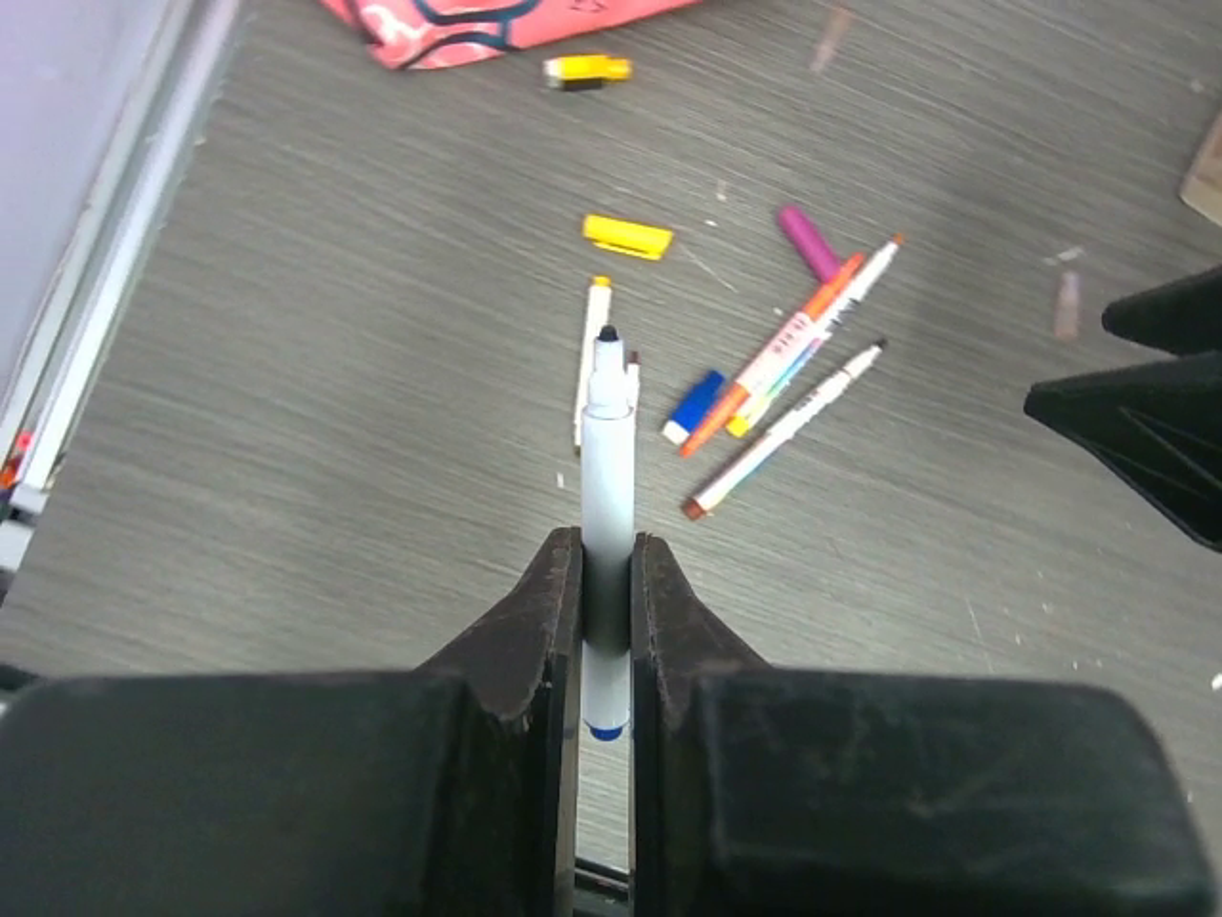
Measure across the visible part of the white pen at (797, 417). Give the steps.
Physical span ≈ 13.4 cm
Edges: (688, 514), (884, 341)
Span in pixels = √((884 - 688)² + (514 - 341)²) = 261 px
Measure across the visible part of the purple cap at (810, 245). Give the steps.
Physical span ≈ 4.2 cm
Edges: (783, 207), (832, 275)
Span in pixels = √((832 - 783)² + (275 - 207)²) = 84 px
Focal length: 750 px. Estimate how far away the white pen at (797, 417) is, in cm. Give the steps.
Distance from the camera = focal length × physical span / span in pixels = 750 × 13.4 / 261 = 38.5 cm
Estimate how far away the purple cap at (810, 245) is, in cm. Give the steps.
Distance from the camera = focal length × physical span / span in pixels = 750 × 4.2 / 84 = 37.5 cm
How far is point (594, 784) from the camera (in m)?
0.361
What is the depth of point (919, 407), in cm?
38.2
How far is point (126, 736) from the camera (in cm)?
3.3
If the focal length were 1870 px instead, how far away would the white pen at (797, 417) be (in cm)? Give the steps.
Distance from the camera = focal length × physical span / span in pixels = 1870 × 13.4 / 261 = 96.0 cm
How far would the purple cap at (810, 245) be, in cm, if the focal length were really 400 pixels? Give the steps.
Distance from the camera = focal length × physical span / span in pixels = 400 × 4.2 / 84 = 20.0 cm
